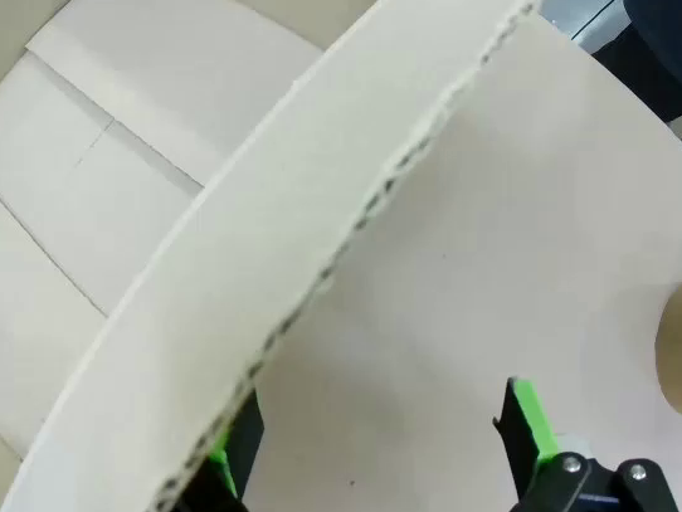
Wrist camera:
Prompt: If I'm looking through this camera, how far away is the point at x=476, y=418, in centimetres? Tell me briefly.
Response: The z-distance from the camera to the point at x=476, y=418 is 25.0 cm.

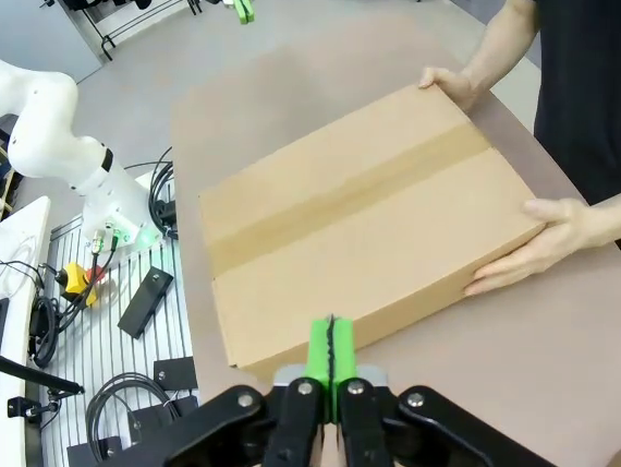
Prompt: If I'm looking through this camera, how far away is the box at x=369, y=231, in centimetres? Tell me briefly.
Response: The z-distance from the camera to the box at x=369, y=231 is 40.9 cm.

